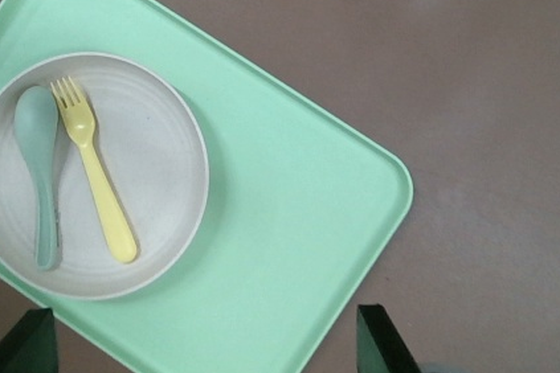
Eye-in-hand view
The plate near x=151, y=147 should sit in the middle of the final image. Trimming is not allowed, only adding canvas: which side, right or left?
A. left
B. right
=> A
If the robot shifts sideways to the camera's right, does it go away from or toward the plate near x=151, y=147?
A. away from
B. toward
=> A
